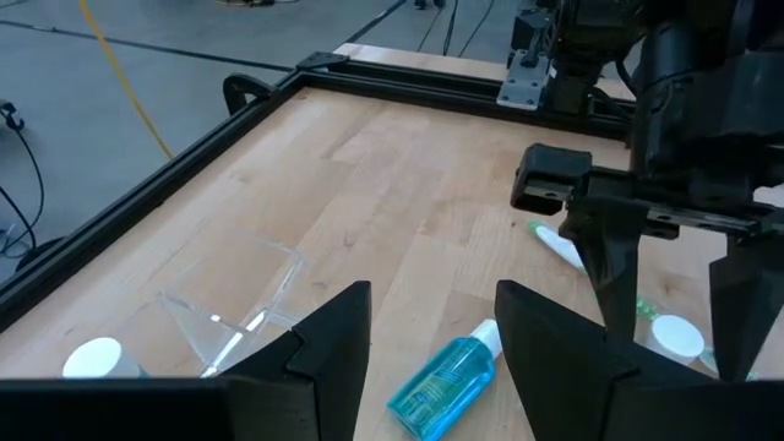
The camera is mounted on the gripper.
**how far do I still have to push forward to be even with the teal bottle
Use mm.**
Close to 99 millimetres.

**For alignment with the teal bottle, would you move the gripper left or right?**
Right, judging by the image.

